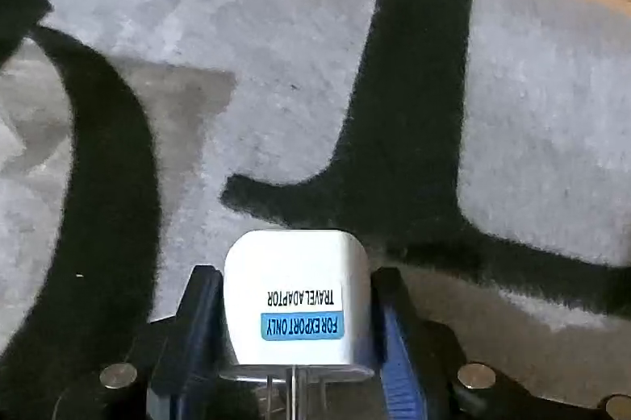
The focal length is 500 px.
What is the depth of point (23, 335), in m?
0.126
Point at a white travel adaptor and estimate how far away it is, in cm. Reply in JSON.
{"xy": [298, 291], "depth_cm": 9.2}
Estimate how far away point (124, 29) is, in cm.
19.7
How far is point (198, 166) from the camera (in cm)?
16.0
